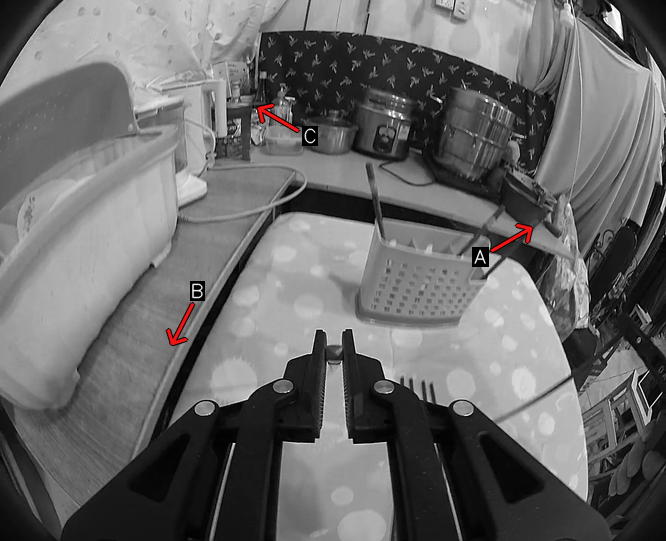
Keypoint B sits 10 inches from the camera.
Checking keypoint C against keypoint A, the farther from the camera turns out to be keypoint C.
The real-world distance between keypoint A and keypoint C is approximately 38 inches.
